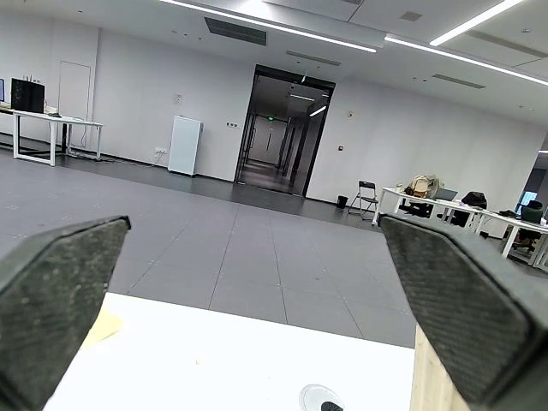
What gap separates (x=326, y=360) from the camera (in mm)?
390

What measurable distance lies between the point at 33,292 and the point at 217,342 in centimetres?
35.5

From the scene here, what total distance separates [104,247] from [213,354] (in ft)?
1.064

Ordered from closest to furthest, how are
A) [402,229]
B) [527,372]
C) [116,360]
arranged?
1. [527,372]
2. [402,229]
3. [116,360]

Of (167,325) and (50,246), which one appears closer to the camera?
(50,246)

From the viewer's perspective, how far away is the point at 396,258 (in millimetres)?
89

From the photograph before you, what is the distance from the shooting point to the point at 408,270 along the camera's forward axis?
8.3 centimetres

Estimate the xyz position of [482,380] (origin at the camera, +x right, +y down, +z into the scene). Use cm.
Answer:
(5.4, 4.2, 6.6)

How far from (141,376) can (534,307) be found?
36.7 cm

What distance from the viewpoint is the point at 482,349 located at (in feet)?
0.213

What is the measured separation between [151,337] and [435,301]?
385 mm

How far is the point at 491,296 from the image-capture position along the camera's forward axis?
6.1 centimetres

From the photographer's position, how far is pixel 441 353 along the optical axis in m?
0.075

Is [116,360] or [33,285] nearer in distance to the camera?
[33,285]

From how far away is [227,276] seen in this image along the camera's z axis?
5.726 feet

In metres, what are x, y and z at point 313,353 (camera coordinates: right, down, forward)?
(0.067, 0.212, 0.397)

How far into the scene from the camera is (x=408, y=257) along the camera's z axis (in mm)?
82

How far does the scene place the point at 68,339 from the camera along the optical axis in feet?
0.240

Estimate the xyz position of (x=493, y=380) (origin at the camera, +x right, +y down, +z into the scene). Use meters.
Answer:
(0.055, 0.041, 0.063)

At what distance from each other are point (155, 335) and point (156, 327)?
0.016 metres

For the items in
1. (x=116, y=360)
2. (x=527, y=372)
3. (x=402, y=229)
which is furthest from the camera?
(x=116, y=360)

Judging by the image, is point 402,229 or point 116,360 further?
point 116,360

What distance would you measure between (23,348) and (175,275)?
168.8 cm
